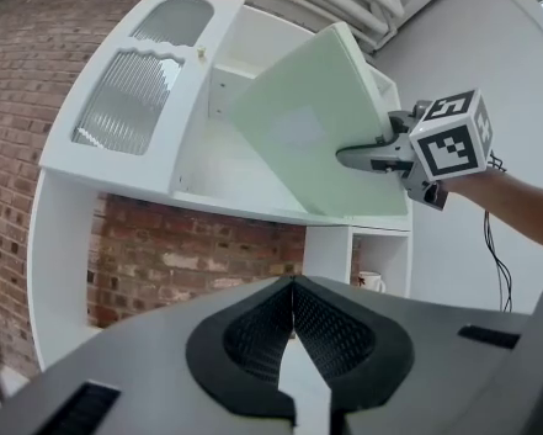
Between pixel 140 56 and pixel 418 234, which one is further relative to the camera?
pixel 418 234

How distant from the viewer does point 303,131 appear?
27.0 cm

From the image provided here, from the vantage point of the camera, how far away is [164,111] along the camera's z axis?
0.301 meters

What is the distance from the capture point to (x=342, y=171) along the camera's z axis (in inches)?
11.70

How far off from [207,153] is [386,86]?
80.0cm

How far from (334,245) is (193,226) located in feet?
1.494

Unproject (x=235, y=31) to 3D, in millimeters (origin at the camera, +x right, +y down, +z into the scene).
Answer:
(-151, -661, 473)

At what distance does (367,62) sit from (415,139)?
1533 millimetres

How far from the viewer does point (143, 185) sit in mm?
293

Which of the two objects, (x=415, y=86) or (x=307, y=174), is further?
(x=415, y=86)

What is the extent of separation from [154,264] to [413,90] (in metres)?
1.588

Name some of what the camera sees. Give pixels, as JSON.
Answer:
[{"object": "ribbed glass door", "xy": [126, 97]}, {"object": "white wall shelf", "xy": [223, 200]}]

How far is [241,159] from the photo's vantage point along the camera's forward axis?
0.615 meters

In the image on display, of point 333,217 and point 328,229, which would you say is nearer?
point 333,217

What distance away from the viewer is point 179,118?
31.2 cm

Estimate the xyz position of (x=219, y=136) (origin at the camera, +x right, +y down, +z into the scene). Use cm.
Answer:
(-18.2, -27.4, 59.1)

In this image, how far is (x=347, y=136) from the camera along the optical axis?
23.2 cm

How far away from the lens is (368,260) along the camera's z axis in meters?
0.681
